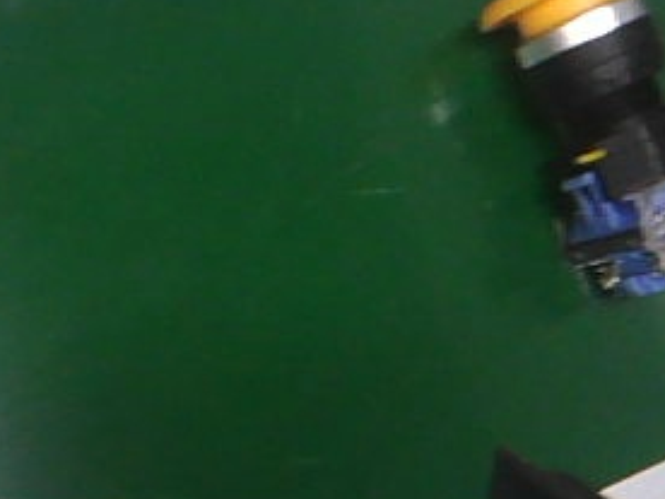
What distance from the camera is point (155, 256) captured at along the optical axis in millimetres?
245

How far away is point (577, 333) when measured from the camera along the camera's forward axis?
279 mm

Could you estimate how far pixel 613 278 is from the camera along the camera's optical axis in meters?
0.275

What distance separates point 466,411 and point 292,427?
41 millimetres

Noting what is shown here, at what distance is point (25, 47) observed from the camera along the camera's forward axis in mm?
244

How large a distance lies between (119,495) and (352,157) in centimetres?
9.1

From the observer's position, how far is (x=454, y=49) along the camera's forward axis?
0.920 feet

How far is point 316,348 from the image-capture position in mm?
255

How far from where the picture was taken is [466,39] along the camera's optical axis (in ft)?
0.925

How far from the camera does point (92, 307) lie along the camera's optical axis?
237 mm

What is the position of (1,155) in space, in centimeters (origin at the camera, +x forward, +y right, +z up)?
(23.7, -6.8, 1.9)

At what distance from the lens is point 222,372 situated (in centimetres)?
24.5

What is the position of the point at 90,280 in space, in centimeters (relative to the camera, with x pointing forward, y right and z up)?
(23.8, -4.9, -0.6)

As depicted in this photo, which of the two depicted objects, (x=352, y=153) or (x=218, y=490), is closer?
(x=218, y=490)

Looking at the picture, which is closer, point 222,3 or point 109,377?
point 109,377

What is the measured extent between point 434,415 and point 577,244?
0.052m

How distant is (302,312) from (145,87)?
0.193 feet

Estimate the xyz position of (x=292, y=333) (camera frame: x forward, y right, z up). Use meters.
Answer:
(0.253, -0.008, -0.018)

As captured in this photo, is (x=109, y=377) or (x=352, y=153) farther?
(x=352, y=153)

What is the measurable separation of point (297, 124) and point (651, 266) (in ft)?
0.265

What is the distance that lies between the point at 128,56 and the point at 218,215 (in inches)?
1.55
